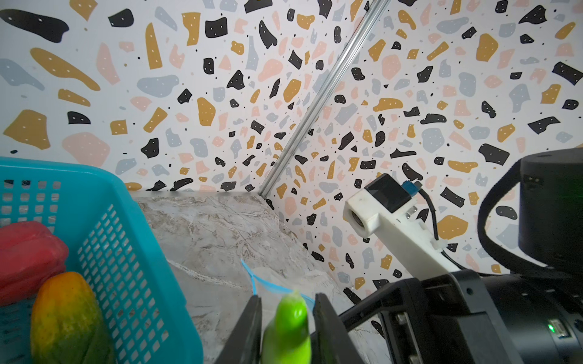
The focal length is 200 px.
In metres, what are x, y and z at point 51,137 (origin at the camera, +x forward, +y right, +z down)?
(0.300, -0.345, -0.075)

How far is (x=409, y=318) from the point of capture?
12.6cm

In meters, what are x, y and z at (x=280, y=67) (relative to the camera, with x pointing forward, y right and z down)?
(0.499, -0.019, -0.284)

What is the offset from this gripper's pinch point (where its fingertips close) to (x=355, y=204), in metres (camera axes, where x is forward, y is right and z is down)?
(0.077, 0.057, -0.041)

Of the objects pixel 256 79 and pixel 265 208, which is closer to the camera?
pixel 256 79

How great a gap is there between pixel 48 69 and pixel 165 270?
0.947 feet

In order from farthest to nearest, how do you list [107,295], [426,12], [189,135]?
[426,12]
[189,135]
[107,295]

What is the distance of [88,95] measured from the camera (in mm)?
299

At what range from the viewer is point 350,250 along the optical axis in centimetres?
63.2

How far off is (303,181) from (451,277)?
608 mm

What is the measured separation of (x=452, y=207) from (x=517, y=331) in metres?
0.506

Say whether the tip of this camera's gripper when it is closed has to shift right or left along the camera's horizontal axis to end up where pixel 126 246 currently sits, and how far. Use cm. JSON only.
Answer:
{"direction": "left", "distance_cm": 17.4}

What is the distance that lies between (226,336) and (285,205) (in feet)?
1.570

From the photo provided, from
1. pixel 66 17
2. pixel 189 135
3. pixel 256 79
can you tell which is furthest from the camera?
pixel 256 79

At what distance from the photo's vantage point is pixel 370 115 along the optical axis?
24.10 inches

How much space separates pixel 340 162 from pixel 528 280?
540 mm

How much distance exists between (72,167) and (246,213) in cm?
37.8

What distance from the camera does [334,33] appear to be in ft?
1.811

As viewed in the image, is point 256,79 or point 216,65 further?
point 256,79

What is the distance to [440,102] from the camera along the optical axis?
53.6cm

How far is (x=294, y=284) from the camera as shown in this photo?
1.544ft

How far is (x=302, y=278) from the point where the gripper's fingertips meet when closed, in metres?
0.442

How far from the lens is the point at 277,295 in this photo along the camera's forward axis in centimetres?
41.4

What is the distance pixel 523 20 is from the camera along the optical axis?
0.466 metres

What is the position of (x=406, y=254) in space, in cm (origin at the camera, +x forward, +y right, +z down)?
(16.1, 9.3, 4.6)

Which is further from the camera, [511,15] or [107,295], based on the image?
[511,15]

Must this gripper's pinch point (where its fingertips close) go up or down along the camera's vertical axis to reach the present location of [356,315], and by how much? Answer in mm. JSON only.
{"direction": "down", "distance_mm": 29}
